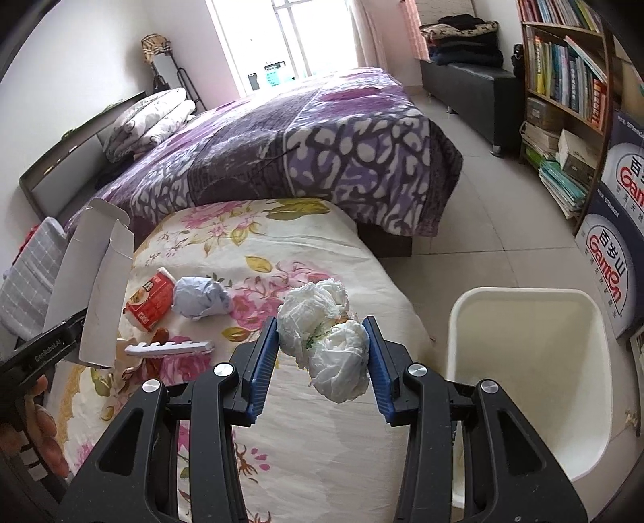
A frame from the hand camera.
Of the bluish crumpled paper ball seen at x=201, y=302 and the spot at pixel x=207, y=393, the camera is farther from the bluish crumpled paper ball seen at x=201, y=302.
The picture puts the white crumpled tissue wad seen at x=322, y=334 at a depth of 10cm.
From the viewpoint of this photo, the white foam strip seen at x=169, y=348 is 24cm away.
From the viewpoint of this photo, the spot at pixel x=284, y=56 is 184cm away.
